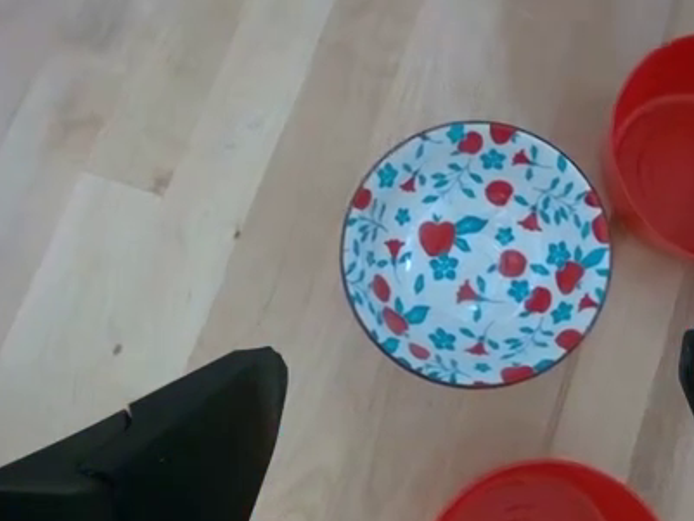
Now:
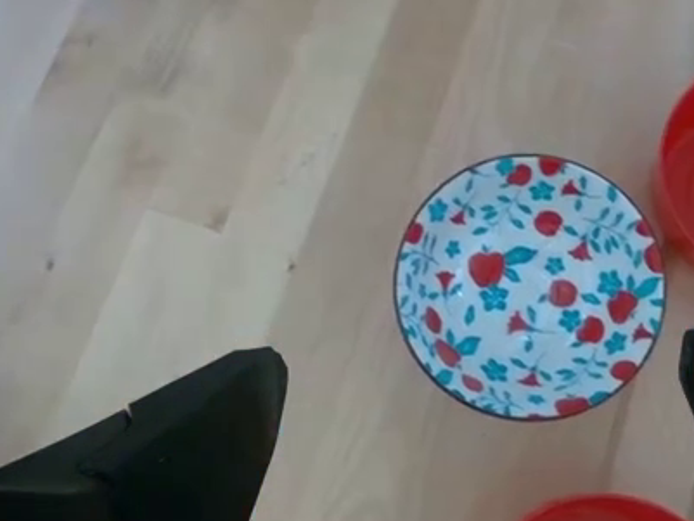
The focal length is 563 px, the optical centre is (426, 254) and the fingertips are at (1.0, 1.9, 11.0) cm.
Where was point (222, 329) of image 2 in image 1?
[164, 299]
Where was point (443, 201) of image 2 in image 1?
[393, 167]
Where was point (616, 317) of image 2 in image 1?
[564, 287]
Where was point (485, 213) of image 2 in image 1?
[436, 181]
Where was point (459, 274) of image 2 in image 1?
[409, 242]
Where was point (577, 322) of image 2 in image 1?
[525, 292]
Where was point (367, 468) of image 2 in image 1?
[315, 435]
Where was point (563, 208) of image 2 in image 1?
[514, 178]
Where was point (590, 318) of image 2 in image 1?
[538, 288]
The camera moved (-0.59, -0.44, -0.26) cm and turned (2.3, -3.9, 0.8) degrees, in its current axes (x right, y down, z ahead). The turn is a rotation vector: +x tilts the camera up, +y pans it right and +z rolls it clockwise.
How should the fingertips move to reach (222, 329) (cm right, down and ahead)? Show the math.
In image 1: (164, 299)
Lens distortion: small
With the camera's turn undone = (164, 299) rotated by (-2.3, 3.9, -0.8) degrees = (209, 324)
Parallax in x = 209 - 222 = -13 px
Pixels from centre = 209 - 426 = -217 px
Depth = (focal length * move right - pixels from centre * move ahead) / parallax = (563 * (-0.59) - (-217) * (-0.26)) / (-13) = (-332.17 - 56.42) / (-13) = -388.59 / (-13) = 29.9 cm
Right of the camera = (x - centre x) * depth / focal length = (222 - 426) * 29.9 / 563 = -10.8 cm
Down from the camera = (y - centre y) * depth / focal length = (329 - 254) * 29.9 / 563 = 4.0 cm
Offset = (right, down, depth) - fingertips = (-10.8, 4.0, 29.9) - (1.0, 1.9, 11.0) = (-11.8, 2.1, 18.9) cm
Between the fingers? no
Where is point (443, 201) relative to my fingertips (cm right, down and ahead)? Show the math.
In image 1: (393, 167)
Lens distortion: small
With the camera's turn undone = (393, 167) rotated by (-2.3, 3.9, -0.8) degrees = (430, 190)
Parallax in x = 430 - 443 = -13 px
Pixels from centre = 430 - 426 = 4 px
Depth = (focal length * move right - pixels from centre * move ahead) / parallax = (563 * (-0.59) - 4 * (-0.26)) / (-13) = (-332.17 - (-1.04)) / (-13) = -331.13 / (-13) = 25.5 cm
Right of the camera = (x - centre x) * depth / focal length = (443 - 426) * 25.5 / 563 = 0.8 cm
Down from the camera = (y - centre y) * depth / focal length = (201 - 254) * 25.5 / 563 = -2.4 cm
Offset = (right, down, depth) - fingertips = (0.8, -2.4, 25.5) - (1.0, 1.9, 11.0) = (-0.2, -4.3, 14.5) cm
Between the fingers? no
